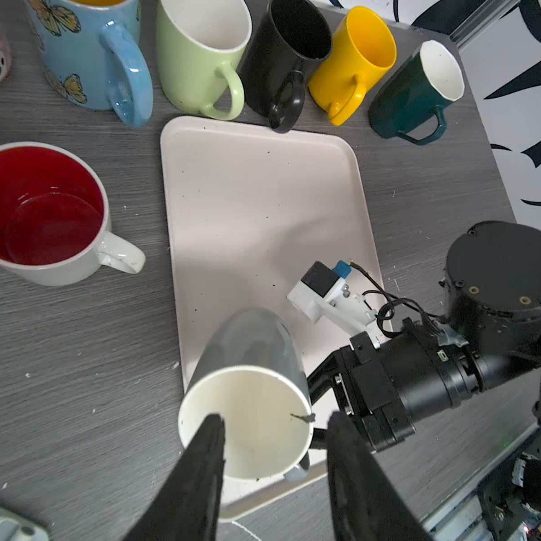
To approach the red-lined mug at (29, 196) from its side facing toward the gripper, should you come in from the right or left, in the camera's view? Right.
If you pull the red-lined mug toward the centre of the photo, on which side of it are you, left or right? Right.
